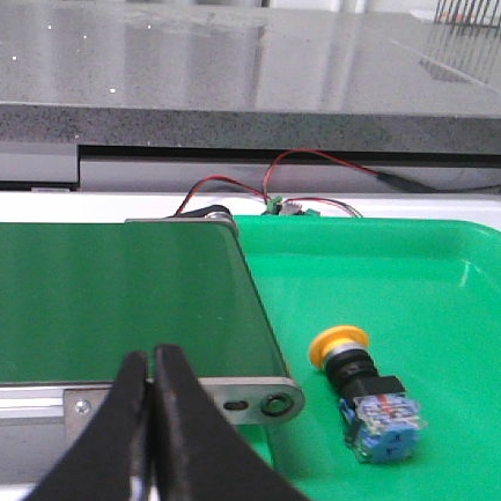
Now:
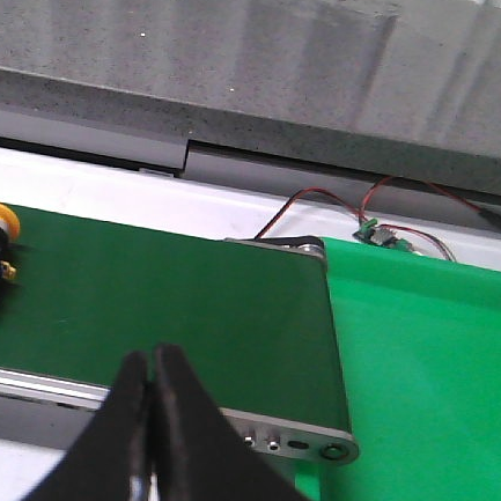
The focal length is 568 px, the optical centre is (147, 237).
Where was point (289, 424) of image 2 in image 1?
[221, 380]
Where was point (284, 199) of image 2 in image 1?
[186, 193]
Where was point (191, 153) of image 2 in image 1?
[83, 162]
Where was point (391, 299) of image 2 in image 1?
[311, 265]
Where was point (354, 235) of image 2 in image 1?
[262, 214]
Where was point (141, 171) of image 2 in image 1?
[34, 190]
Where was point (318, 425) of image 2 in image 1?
[253, 377]
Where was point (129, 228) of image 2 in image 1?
[15, 225]
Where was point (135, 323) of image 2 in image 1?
[30, 314]
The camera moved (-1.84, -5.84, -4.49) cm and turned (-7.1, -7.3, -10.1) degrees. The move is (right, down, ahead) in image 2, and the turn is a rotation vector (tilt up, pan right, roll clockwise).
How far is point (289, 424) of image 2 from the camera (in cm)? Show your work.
Match in image 1: (221, 380)
Lens distortion: small
Corrected for the turn = (221, 380) rotated by (7.1, 7.3, 10.1) degrees = (273, 327)
Shift in y = 327 - 424 = -97 px
Pixels from centre = 327 - 237 = 90 px
Depth = (focal length · move down - pixels from centre · move ahead) / shift = (568 · (-5.84) - 90 · (-4.49)) / (-97) = (-3317.12 - (-404.1)) / (-97) = -2913.02 / (-97) = 30.0 cm
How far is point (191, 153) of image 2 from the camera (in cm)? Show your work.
Match in image 1: (83, 162)
Lens distortion: small
Corrected for the turn = (83, 162) rotated by (7.1, 7.3, 10.1) degrees = (175, 86)
Shift in y = 86 - 153 = -67 px
Pixels from centre = 86 - 237 = -151 px
Depth = (focal length · move down - pixels from centre · move ahead) / shift = (568 · (-5.84) - (-151) · (-4.49)) / (-67) = (-3317.12 - 677.99) / (-67) = -3995.11 / (-67) = 59.6 cm
